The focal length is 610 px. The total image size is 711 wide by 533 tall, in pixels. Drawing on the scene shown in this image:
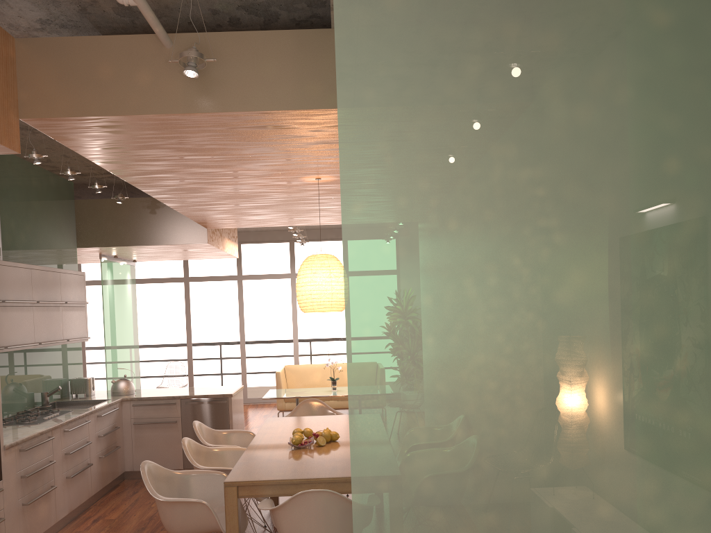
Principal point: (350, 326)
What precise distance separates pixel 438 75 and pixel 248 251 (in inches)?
392

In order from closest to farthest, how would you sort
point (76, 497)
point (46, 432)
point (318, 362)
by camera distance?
point (46, 432)
point (76, 497)
point (318, 362)

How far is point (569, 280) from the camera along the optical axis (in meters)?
2.07

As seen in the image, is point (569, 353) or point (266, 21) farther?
point (266, 21)

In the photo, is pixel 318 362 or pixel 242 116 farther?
pixel 318 362

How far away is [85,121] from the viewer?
3142 mm

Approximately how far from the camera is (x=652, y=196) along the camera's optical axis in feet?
6.79

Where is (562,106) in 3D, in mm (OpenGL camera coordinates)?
(709, 738, -2059)

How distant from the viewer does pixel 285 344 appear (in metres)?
11.8

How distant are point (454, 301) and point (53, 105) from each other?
2.33 m

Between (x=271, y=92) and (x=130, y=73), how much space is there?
0.71 metres

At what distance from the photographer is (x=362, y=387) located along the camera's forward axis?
6.81 ft

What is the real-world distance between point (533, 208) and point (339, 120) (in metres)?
0.71

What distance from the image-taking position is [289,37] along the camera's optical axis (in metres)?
3.08

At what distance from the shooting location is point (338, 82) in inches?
80.5

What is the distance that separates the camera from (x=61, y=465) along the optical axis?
17.1 ft

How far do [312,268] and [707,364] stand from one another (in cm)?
298

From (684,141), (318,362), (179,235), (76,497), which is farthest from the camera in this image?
(318,362)

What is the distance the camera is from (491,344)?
2.08 m

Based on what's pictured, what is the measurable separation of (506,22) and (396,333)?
3.62 feet

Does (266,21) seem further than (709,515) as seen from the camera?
Yes

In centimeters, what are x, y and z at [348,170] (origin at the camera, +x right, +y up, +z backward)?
(-1, 52, -205)

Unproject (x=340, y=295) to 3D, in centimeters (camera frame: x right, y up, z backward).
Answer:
(-8, 23, -463)
